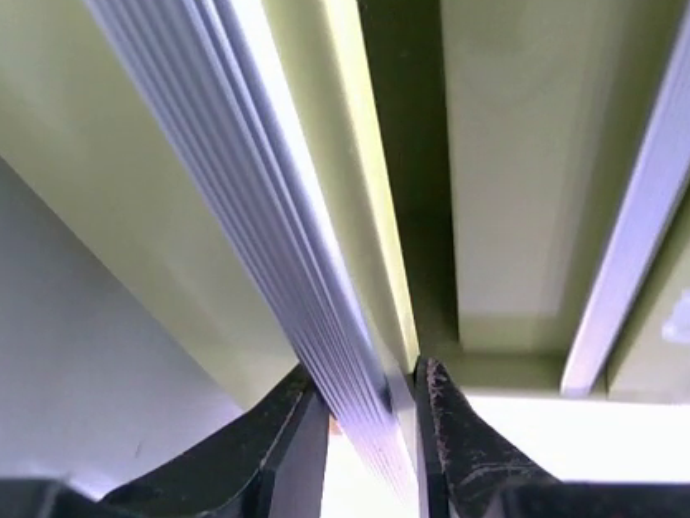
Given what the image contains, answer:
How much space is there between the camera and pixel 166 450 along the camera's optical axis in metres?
0.20

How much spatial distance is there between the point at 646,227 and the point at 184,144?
0.12 meters

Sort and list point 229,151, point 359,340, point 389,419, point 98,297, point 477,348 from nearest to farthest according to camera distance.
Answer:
1. point 229,151
2. point 359,340
3. point 389,419
4. point 98,297
5. point 477,348

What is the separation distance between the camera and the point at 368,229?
0.346 feet

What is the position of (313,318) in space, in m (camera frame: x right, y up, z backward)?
(-0.005, -0.010, -0.106)

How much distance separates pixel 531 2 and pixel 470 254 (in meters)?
0.10

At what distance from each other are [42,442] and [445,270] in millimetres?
174

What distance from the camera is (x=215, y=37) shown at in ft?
0.23

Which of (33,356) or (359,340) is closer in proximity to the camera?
(359,340)

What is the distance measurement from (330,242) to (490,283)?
0.455 ft

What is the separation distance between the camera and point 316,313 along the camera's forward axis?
0.345 ft

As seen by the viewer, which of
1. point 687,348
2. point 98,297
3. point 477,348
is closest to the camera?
point 98,297

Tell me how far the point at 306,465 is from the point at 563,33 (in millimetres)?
93

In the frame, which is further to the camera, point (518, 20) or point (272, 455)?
point (518, 20)

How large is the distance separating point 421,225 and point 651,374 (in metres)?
0.11

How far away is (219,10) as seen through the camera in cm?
6.7

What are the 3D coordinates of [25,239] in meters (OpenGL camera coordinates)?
(-0.066, 0.004, -0.140)

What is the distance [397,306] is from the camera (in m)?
0.13

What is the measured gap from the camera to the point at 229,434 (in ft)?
0.32

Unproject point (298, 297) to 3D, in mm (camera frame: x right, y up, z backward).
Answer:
(-7, -6, -102)

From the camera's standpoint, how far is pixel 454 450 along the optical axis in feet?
0.29

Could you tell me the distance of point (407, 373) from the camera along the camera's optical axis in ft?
0.47

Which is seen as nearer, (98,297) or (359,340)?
(359,340)
